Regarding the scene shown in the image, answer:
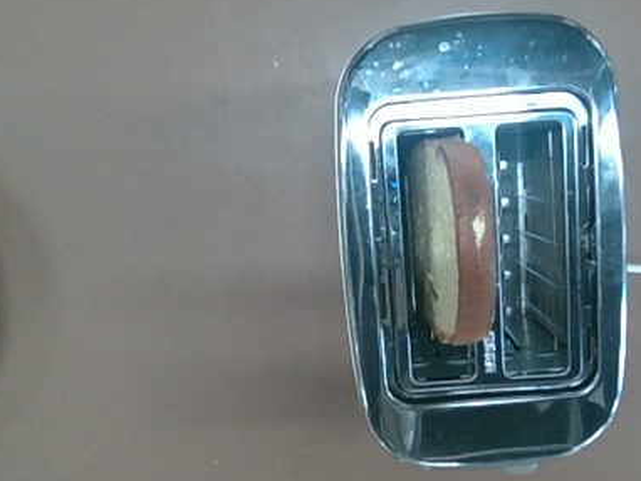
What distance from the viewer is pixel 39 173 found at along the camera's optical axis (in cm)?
55.2

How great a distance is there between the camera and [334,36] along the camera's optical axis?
1.704 feet

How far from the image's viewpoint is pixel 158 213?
546mm

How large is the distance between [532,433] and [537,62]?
0.202m

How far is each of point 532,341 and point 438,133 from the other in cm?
15.4

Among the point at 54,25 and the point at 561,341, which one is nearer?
the point at 561,341

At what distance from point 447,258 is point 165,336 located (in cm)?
31.9

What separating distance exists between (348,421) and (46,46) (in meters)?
0.393

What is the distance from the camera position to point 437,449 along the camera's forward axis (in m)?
0.358

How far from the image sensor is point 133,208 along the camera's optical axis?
54.8 centimetres

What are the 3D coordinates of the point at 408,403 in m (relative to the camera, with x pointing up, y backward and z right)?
(-0.091, -0.357, 0.050)

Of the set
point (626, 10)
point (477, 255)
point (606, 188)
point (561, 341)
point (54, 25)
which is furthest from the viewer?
point (54, 25)

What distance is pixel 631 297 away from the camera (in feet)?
1.696

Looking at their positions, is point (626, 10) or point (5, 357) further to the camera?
point (5, 357)

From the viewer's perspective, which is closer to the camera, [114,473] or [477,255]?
[477,255]

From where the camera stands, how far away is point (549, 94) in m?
0.333

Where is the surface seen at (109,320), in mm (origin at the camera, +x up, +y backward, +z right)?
(-69, -560, -177)

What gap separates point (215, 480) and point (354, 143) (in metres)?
0.357

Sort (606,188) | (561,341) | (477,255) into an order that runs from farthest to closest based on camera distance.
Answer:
(561,341) > (606,188) > (477,255)

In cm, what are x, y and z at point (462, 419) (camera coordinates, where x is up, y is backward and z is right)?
(-10.1, -35.5, 8.0)

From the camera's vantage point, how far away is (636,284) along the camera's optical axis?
515 millimetres

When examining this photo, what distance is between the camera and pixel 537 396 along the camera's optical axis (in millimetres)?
349

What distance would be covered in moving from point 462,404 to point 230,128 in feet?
0.973
